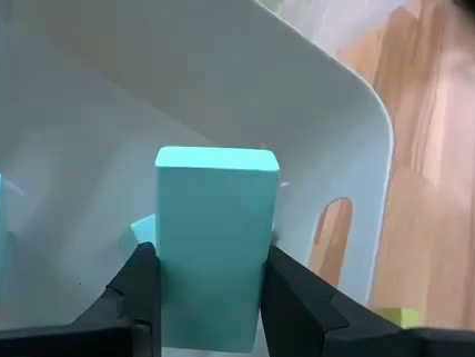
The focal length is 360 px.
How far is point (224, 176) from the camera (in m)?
0.086
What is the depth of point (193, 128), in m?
0.194
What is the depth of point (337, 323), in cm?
6.3
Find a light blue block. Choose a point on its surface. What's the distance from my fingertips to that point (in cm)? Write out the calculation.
Where the fingertips would meet: pixel (223, 266), depth ≈ 11.0 cm
Light blue block: pixel (218, 182), depth ≈ 8.7 cm
Forward = object depth - fingertip depth = 8.7 - 11.0 = -2.3 cm
Right of the fingertips ≈ -0.3 cm
Down from the fingertips ≈ -2.4 cm
Distance = √(forward² + right² + down²) = √((-2.3)² + (-0.3)² + (-2.4)²) = 3.3 cm
